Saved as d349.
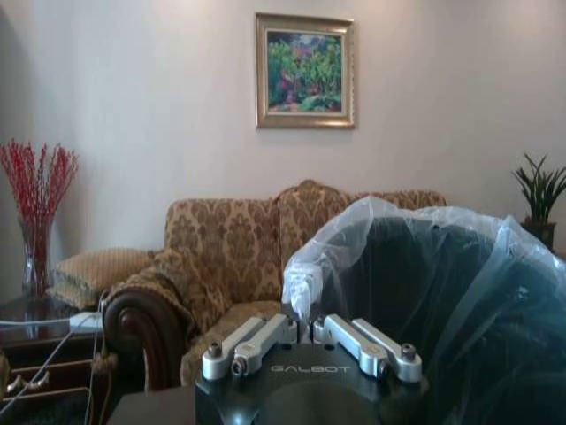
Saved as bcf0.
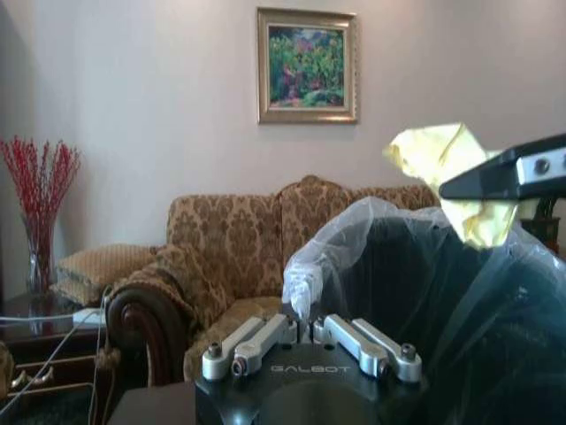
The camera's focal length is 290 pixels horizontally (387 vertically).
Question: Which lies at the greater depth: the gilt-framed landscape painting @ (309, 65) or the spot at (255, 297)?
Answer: The farther one is the gilt-framed landscape painting @ (309, 65).

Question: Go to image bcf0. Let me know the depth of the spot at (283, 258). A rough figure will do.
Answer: I'd say 1.9 m.

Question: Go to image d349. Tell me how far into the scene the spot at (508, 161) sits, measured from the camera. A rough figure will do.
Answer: Looks like 2.6 m.

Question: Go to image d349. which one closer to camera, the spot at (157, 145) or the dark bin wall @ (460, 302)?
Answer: That would be the dark bin wall @ (460, 302).

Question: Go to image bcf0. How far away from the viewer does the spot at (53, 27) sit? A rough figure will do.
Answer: Roughly 2.0 m from the viewpoint.

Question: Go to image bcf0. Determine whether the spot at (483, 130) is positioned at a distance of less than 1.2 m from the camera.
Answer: No

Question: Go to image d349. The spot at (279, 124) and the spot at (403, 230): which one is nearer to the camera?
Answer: Pretty sure it's the spot at (403, 230).

